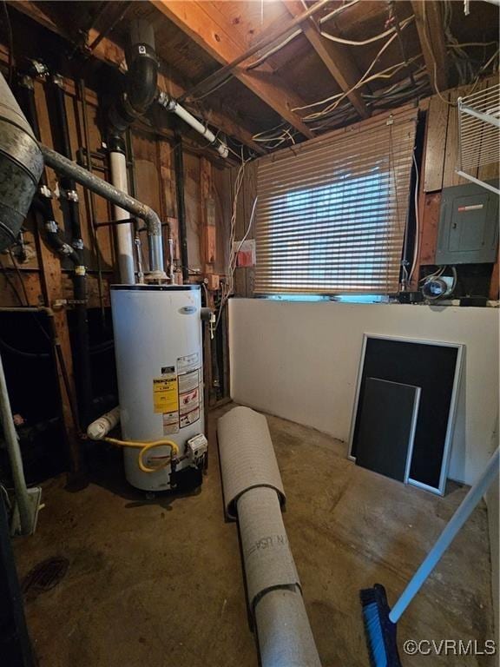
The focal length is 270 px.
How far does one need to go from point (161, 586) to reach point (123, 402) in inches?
32.8

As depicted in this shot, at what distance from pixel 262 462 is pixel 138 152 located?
2.37 meters

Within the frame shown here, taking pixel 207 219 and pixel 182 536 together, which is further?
pixel 207 219

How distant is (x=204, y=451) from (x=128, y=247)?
55.7 inches

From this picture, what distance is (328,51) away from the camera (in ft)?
4.64

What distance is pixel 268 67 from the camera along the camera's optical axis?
1629 mm

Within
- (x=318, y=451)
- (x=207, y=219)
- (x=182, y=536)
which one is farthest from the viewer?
(x=207, y=219)

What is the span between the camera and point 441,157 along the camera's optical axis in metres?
1.64

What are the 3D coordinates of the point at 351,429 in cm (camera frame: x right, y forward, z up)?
(72, 190, -69)

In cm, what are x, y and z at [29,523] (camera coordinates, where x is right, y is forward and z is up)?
(-92, 111, -79)

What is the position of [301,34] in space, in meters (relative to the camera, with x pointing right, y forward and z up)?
(0.27, 1.37, 1.54)

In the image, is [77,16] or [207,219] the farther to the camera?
[207,219]

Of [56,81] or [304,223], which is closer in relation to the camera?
[56,81]

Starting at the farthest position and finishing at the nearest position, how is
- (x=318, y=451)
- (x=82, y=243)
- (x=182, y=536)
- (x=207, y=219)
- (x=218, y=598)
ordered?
(x=207, y=219), (x=318, y=451), (x=82, y=243), (x=182, y=536), (x=218, y=598)

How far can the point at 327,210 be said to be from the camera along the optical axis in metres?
2.09

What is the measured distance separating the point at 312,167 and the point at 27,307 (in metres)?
2.20

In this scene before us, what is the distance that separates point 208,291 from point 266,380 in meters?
1.00

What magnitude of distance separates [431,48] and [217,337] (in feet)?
7.83

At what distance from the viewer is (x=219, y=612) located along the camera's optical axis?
1.01 m

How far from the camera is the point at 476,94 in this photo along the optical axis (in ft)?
3.50

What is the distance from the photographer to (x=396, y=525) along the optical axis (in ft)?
4.48

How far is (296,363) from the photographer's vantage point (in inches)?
90.9

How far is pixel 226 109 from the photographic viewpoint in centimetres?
209
